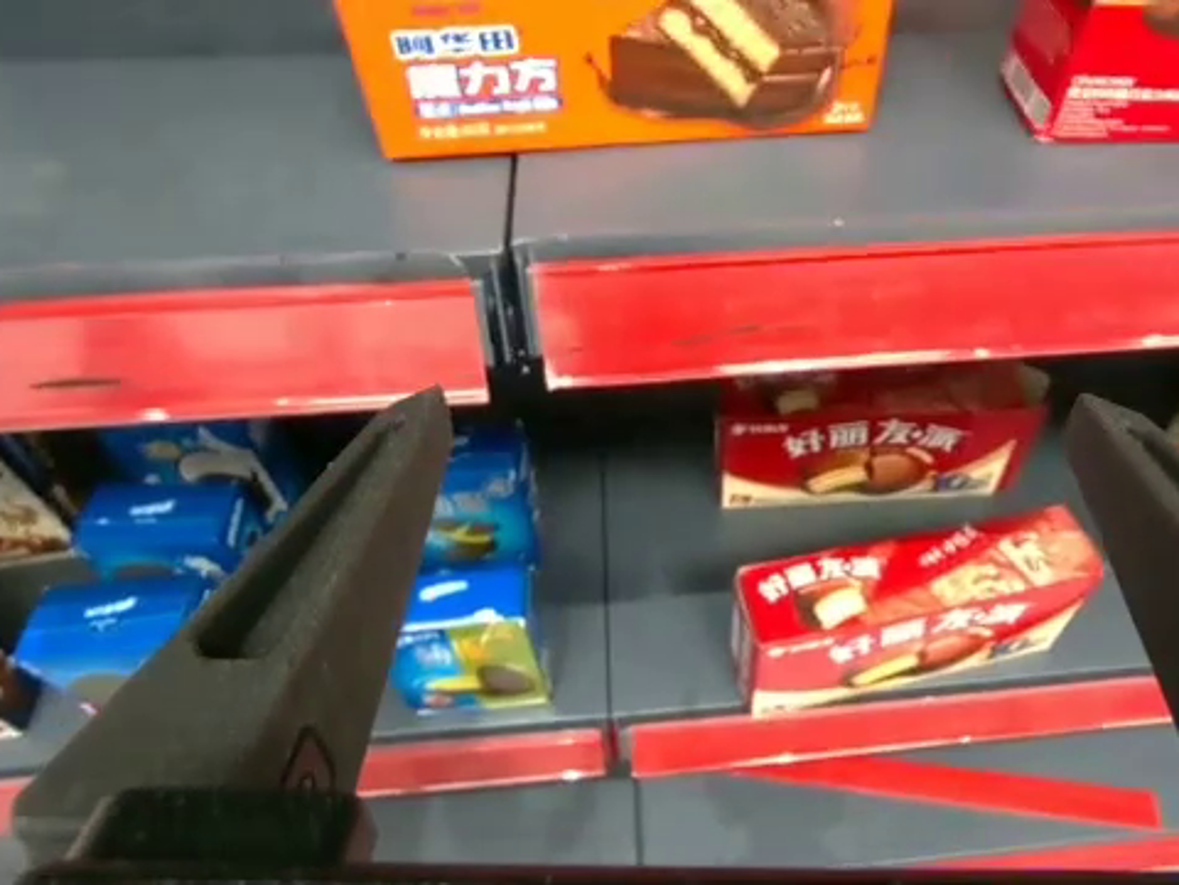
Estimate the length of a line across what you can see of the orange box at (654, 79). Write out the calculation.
True span ≈ 17.2 cm
Opposite edges: (359, 79), (878, 79)
Span in pixels = 878 - 359 = 519 px
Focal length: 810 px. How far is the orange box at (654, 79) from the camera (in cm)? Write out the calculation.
Distance = focal length * true span / span in pixels = 810 * 17.2 / 519 = 26.8 cm
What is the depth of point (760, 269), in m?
0.256
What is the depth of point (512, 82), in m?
0.266
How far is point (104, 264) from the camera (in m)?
0.245
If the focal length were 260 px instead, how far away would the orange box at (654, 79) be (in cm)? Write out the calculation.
Distance = focal length * true span / span in pixels = 260 * 17.2 / 519 = 8.6 cm
